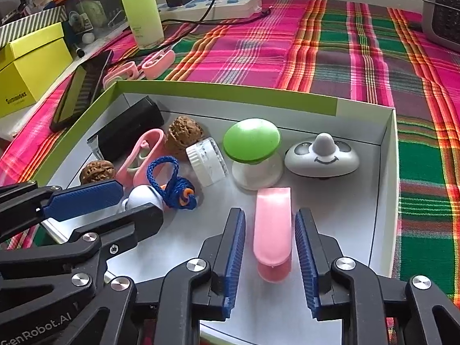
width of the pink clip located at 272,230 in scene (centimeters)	1.8
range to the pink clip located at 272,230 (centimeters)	11.4
